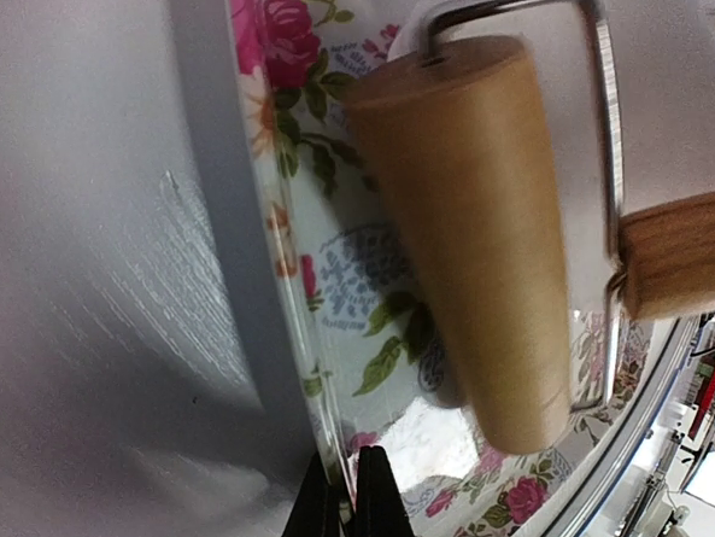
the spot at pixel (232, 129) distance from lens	6.6 centimeters
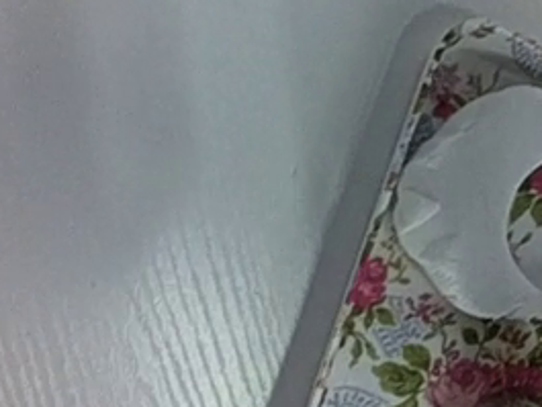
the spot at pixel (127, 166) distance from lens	20.9 centimeters
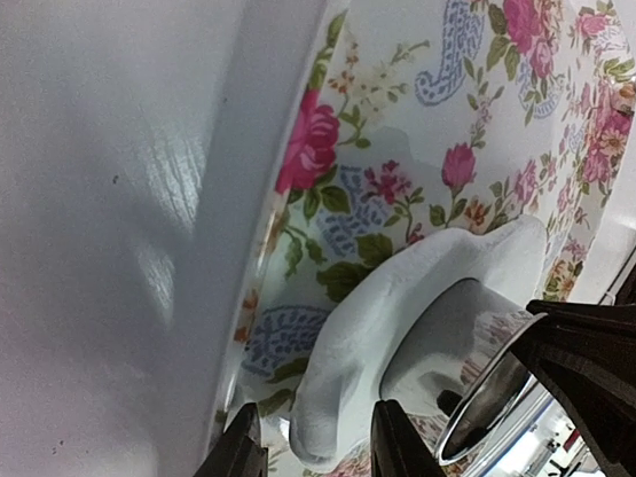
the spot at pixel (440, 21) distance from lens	8.4 centimeters
